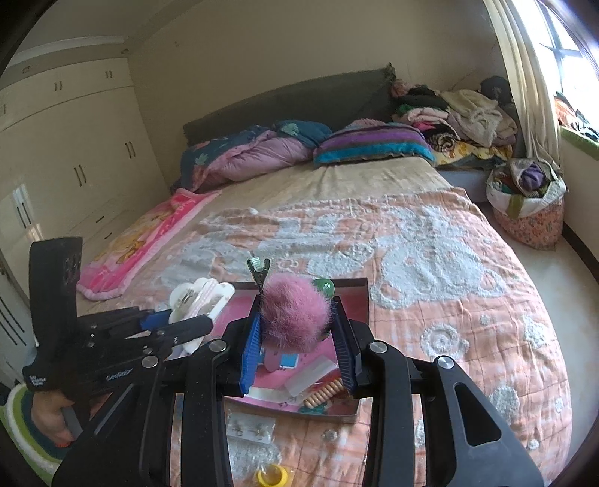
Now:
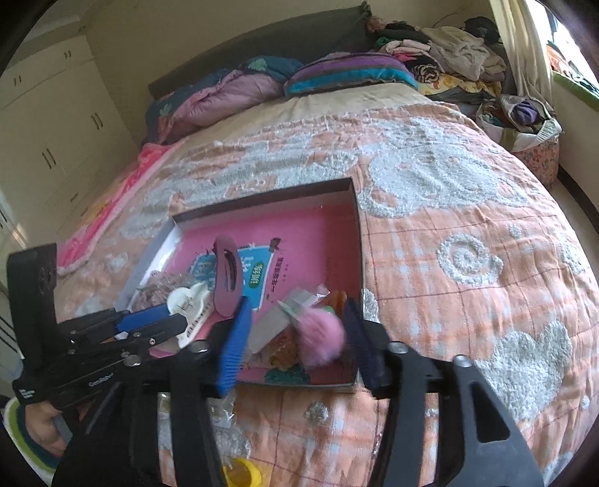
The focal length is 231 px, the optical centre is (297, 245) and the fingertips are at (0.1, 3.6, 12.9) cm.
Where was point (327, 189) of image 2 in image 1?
[348, 284]
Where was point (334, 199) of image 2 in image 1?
[352, 290]
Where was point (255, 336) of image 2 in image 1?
[293, 386]
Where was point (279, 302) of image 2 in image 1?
[309, 364]
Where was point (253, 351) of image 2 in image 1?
[292, 395]
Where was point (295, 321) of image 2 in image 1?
[322, 378]
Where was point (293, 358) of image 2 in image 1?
[319, 400]
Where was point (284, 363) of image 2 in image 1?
[313, 403]
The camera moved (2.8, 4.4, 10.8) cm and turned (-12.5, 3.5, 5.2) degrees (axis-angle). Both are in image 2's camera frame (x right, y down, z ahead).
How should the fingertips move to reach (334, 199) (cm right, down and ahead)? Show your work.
Match in image 1: (352, 290)
Lens distortion: too large to triangulate
Depth ≈ 28.1 cm
Right of the camera ≈ 4.6 cm
Down from the camera ≈ -5.8 cm
From the fingertips = (right, down, depth) − fingertips = (4.6, -5.8, 28.1) − (0.1, 3.6, 12.9) = (4.5, -9.4, 15.2) cm
Would the fingertips close on that exact spot? no
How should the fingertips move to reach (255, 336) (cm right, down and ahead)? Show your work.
Match in image 1: (293, 386)
Lens distortion: too large to triangulate
Depth ≈ 18.3 cm
Right of the camera ≈ -3.6 cm
Down from the camera ≈ 7.8 cm
From the fingertips = (right, down, depth) − fingertips = (-3.6, 7.8, 18.3) − (0.1, 3.6, 12.9) = (-3.7, 4.2, 5.4) cm
Would the fingertips close on that exact spot? no
